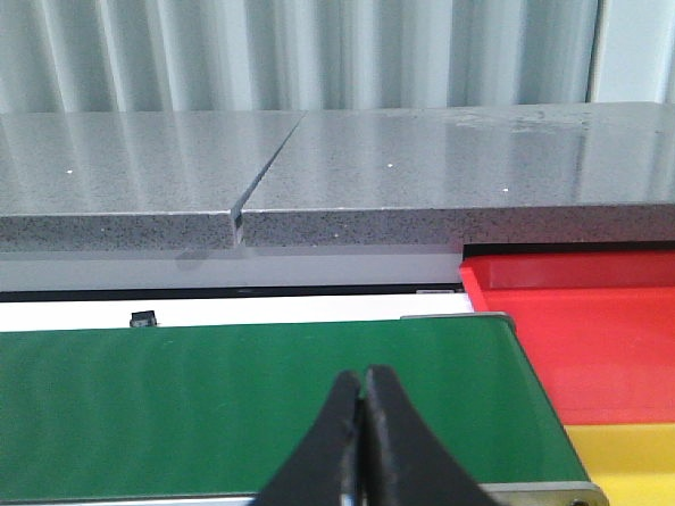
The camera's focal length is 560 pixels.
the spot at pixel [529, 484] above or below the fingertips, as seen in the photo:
below
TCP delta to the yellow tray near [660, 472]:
right 17.6cm, down 16.7cm, forward 17.6cm
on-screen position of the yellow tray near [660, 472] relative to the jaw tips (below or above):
below
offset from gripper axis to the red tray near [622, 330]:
right 22.3cm, down 16.0cm
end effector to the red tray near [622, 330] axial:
34.4cm
